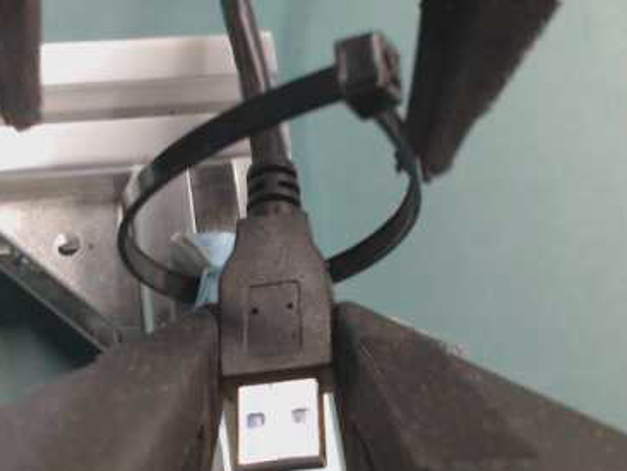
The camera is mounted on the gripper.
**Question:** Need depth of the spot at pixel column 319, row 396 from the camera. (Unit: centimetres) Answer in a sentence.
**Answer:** The spot at pixel column 319, row 396 sits 15.2 centimetres from the camera.

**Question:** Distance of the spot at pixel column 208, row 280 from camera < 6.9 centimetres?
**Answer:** No

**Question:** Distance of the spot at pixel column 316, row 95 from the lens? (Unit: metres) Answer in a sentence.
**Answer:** The spot at pixel column 316, row 95 sits 0.131 metres from the camera.

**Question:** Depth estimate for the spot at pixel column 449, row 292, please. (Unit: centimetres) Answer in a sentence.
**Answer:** In this image, the depth of the spot at pixel column 449, row 292 is roughly 22.5 centimetres.

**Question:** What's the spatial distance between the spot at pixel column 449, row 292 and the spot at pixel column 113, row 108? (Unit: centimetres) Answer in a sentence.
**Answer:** The segment joining the spot at pixel column 449, row 292 and the spot at pixel column 113, row 108 has a length of 7.8 centimetres.

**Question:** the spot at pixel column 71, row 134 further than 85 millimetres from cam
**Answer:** Yes

